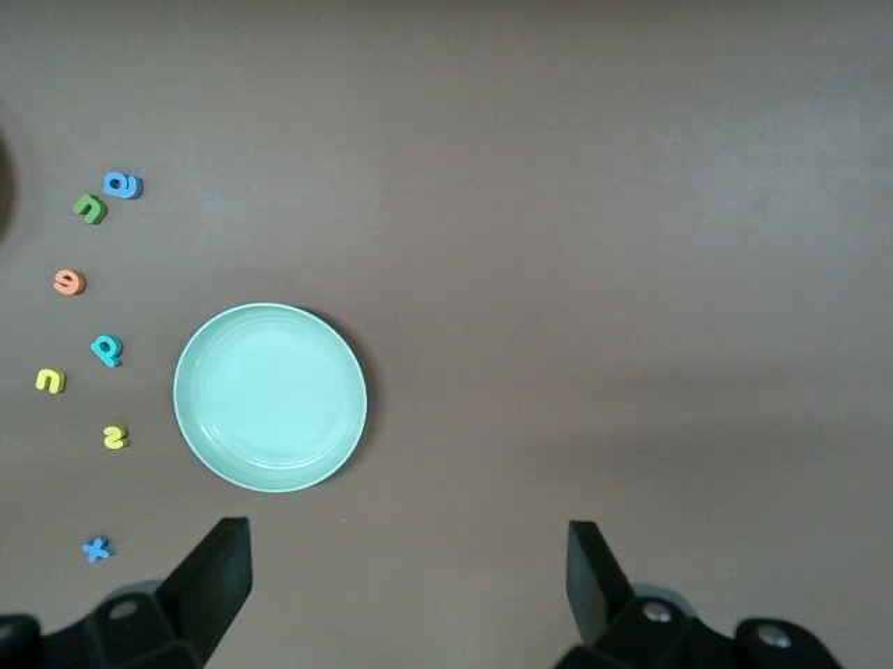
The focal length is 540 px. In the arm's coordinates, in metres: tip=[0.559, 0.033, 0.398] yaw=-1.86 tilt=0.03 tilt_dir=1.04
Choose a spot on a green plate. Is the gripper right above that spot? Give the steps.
Green plate: pixel (271, 397)
Going straight down, the gripper lands at: (447, 352)
Gap right in the picture ~ -0.188 m
Gap up in the picture ~ -0.046 m
Picture right, in the arm's axes = (cos(yaw), sin(yaw)) = (cos(-1.86), sin(-1.86)) = (-0.285, -0.958)
Picture up, in the arm's axes = (-sin(yaw), cos(yaw)) = (0.958, -0.285)
Move = gap right * picture right + gap up * picture up = -0.188 * (-0.285, -0.958) + (-0.046) * (0.958, -0.285) = (0.010, 0.193) m
Goal = tip + move = (0.559, 0.033) + (0.010, 0.193) = (0.569, 0.226) m
Distance to move = sqrt(0.010**2 + 0.193**2) = 0.193 m
Lined up (within 0.02 m)? 0.193 >= 0.02, so no
